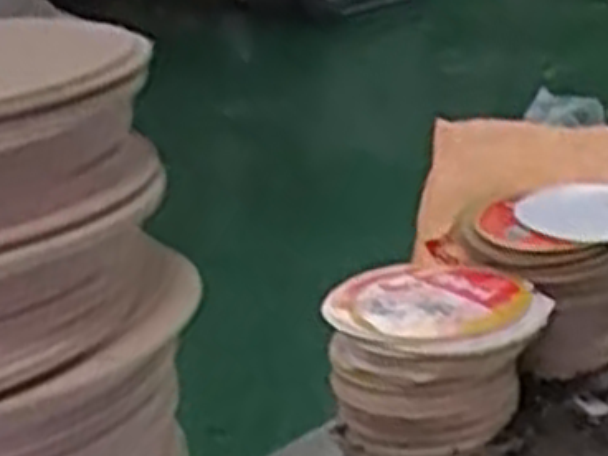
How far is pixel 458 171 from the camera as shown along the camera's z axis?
155.2 centimetres

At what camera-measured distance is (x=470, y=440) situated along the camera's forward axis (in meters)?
0.939

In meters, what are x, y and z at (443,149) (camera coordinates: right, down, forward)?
(0.168, -0.093, 1.563)

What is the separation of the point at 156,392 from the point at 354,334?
21.18 inches

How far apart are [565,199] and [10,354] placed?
2.518ft

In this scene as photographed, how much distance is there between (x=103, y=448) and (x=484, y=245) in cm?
68.1

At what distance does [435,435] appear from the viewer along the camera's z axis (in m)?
0.933

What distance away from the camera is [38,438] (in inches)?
14.92

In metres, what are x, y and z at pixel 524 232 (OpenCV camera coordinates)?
(0.177, 0.003, 1.036)

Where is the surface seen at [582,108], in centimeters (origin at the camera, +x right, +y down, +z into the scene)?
(37.4, -16.0, 173.3)

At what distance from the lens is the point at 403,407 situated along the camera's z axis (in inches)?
36.83

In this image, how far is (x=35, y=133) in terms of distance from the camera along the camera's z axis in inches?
14.32

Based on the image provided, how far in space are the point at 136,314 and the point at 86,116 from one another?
65 millimetres

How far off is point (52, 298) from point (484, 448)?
2.039ft

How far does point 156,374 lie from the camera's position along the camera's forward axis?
1.357 feet

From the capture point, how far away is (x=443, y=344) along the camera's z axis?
93.4 centimetres

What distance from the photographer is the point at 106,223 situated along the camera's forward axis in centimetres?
38.8
